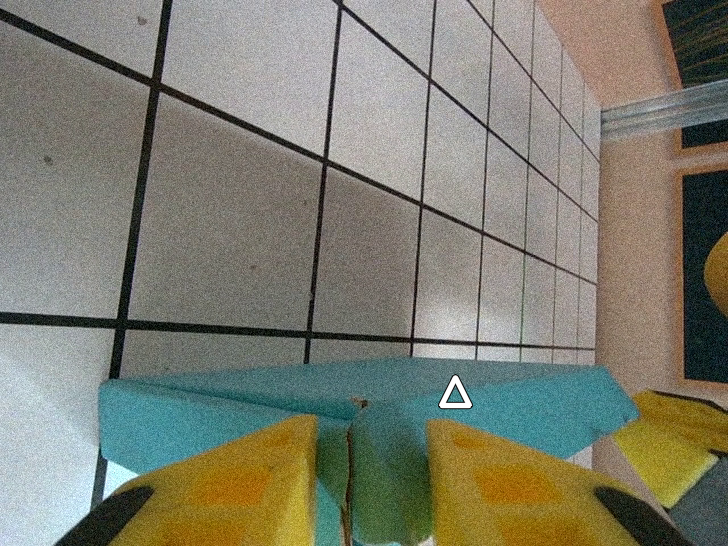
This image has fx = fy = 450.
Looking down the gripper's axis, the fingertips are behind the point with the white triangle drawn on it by 2.3 centimetres.
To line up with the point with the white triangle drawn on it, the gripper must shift right.
